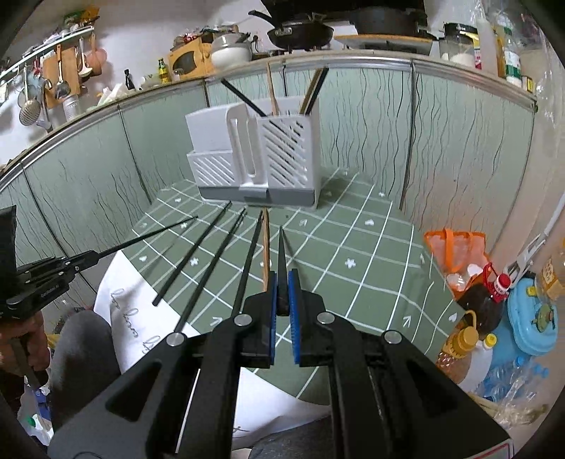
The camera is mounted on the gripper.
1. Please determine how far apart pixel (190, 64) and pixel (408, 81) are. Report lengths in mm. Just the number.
1200
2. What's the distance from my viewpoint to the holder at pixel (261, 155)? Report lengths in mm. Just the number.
337
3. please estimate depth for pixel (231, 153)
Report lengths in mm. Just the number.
342
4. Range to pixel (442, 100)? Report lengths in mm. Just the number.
402
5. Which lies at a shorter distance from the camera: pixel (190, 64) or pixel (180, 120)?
pixel (180, 120)
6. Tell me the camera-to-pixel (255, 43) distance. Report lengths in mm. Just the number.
1087
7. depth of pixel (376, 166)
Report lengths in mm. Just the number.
669
